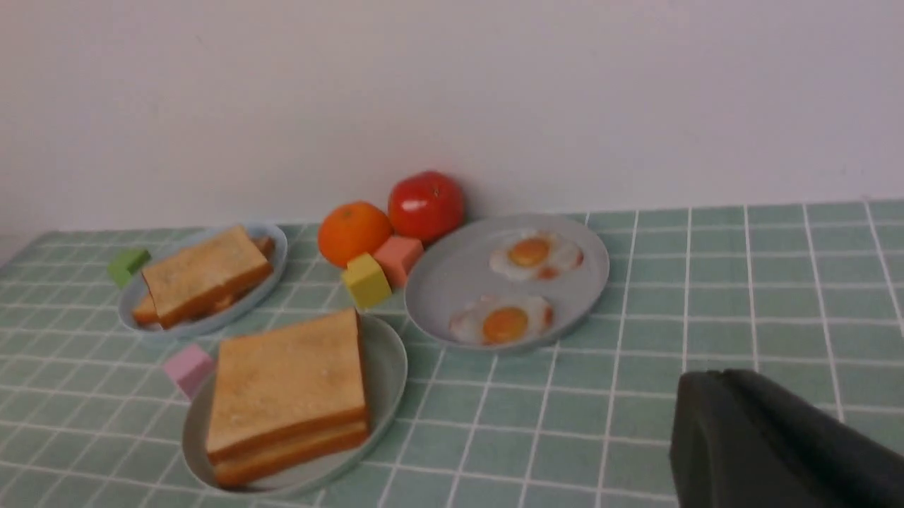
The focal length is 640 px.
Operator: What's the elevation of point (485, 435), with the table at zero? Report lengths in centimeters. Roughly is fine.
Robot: Its height is 0cm.
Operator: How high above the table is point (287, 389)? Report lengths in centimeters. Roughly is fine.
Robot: Its height is 5cm.
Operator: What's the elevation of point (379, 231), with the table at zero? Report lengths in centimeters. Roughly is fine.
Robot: It's 4cm up.
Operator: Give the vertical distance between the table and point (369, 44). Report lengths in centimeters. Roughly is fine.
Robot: It's 20cm up.
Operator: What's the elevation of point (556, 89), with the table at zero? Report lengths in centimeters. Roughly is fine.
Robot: Its height is 14cm.
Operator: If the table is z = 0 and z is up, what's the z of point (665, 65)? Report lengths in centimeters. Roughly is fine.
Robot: Its height is 15cm.
